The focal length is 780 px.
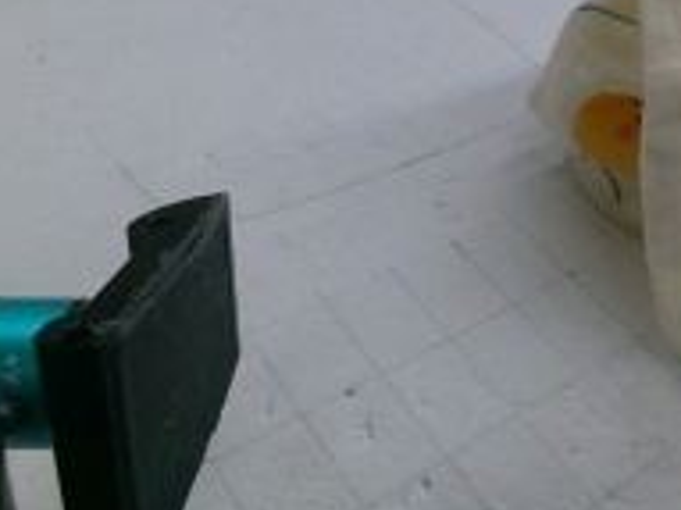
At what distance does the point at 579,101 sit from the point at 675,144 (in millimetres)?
47

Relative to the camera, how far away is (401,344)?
0.18m

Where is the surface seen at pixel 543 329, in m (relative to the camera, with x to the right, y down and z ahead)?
(0.049, 0.018, 0.182)

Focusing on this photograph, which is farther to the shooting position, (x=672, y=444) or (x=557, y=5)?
(x=557, y=5)

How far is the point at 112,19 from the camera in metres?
0.27

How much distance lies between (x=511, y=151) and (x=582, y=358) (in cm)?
7.6

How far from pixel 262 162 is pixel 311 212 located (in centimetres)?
2.4

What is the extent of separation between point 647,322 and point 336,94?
0.12 meters

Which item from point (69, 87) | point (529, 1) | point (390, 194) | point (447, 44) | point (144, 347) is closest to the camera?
point (144, 347)

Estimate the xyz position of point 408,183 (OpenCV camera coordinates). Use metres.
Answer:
(0.019, -0.020, 0.216)

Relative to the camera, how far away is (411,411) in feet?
0.54

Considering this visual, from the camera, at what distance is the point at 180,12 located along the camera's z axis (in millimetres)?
274

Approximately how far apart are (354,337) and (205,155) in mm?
75

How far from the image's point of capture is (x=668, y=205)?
0.530 feet

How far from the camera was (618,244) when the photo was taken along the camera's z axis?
0.20 m

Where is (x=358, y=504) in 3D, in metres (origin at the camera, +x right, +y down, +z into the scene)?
(0.004, 0.047, 0.150)

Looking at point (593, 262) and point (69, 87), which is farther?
point (69, 87)

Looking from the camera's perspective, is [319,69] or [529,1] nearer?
[319,69]

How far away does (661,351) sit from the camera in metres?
0.18

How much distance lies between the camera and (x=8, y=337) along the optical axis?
0.08 m

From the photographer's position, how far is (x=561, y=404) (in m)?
0.17

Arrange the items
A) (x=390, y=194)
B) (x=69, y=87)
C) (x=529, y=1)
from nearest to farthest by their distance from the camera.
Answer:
(x=390, y=194) → (x=69, y=87) → (x=529, y=1)

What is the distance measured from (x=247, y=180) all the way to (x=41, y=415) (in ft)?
0.47
